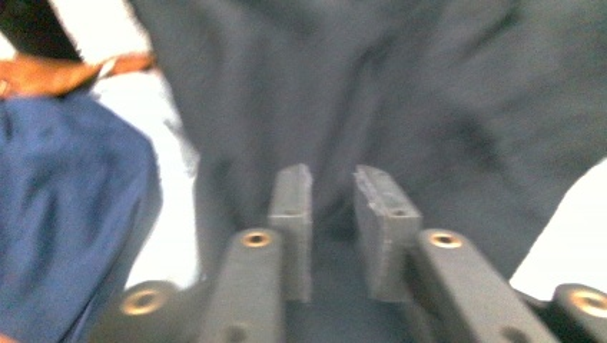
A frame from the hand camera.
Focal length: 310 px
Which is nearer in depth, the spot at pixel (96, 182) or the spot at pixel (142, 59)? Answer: the spot at pixel (96, 182)
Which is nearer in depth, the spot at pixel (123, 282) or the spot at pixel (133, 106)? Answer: the spot at pixel (123, 282)
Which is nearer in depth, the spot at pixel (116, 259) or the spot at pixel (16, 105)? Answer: the spot at pixel (116, 259)
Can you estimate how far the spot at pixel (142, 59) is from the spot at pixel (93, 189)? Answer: 19.4cm
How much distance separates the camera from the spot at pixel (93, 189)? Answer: 20.7cm
